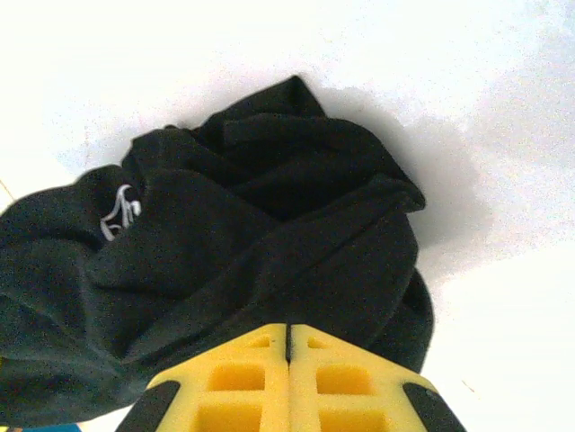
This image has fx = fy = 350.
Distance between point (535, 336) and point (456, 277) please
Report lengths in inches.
1.5 inches
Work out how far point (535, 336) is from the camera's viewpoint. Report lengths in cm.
14.4 centimetres
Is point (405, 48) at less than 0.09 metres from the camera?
no
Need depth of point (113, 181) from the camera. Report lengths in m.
0.226 metres
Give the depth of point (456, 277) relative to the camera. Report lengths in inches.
6.1 inches
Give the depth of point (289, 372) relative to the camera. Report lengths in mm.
66 millimetres
